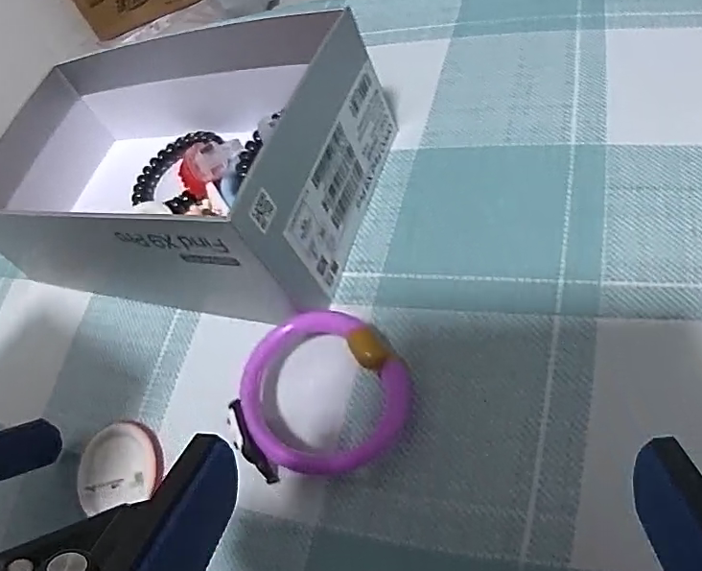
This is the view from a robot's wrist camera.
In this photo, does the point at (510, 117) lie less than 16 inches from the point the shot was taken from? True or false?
True.
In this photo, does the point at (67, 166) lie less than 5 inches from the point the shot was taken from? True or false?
False.
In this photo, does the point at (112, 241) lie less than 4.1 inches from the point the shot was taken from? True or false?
False.
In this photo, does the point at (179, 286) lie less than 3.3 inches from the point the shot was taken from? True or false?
False.
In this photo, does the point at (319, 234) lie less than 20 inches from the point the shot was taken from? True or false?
True.
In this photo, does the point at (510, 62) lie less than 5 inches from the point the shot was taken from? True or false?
False.
